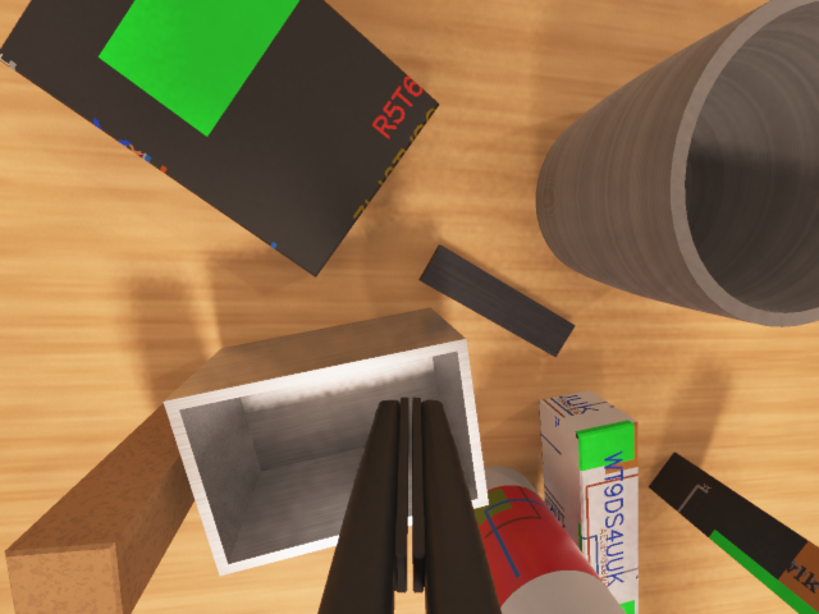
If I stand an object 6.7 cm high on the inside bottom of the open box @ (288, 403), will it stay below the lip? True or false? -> false
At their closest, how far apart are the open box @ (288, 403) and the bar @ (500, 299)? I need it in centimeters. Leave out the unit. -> 0.8
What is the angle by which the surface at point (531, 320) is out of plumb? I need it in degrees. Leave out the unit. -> 90
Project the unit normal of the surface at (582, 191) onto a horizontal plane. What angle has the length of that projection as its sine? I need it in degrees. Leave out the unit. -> 87
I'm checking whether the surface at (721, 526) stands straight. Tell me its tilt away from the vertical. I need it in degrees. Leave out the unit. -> 0
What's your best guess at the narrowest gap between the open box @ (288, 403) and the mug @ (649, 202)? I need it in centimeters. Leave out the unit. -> 5.4
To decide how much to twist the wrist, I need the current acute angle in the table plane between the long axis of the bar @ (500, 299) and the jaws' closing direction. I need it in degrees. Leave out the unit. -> 30
